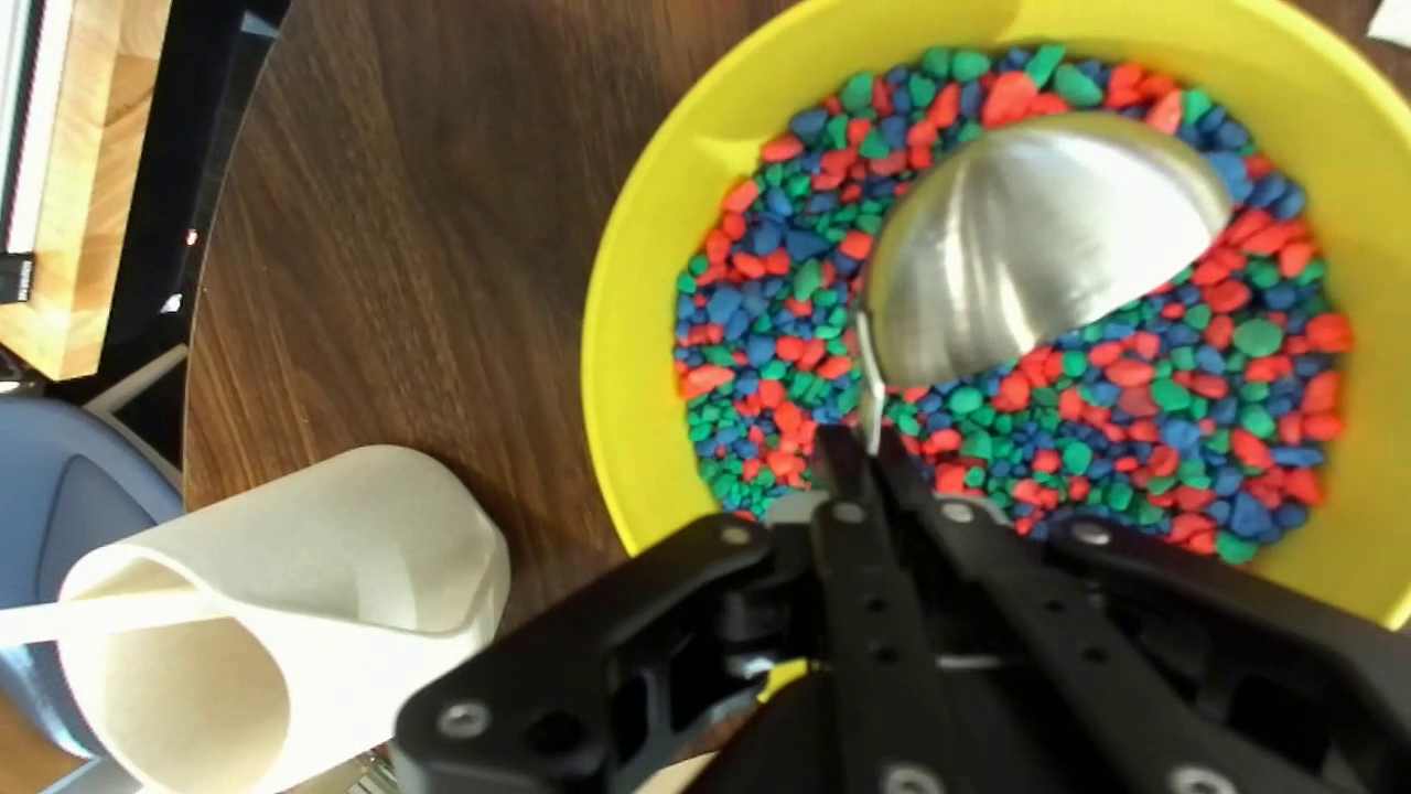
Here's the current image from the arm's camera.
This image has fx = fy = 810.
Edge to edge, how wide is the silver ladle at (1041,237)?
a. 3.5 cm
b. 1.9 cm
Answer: a
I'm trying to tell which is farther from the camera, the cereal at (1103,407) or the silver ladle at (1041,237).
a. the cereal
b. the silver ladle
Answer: a
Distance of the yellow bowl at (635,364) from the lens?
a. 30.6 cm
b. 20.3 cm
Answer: b
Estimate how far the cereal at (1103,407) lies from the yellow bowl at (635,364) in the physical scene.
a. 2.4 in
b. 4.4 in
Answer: b
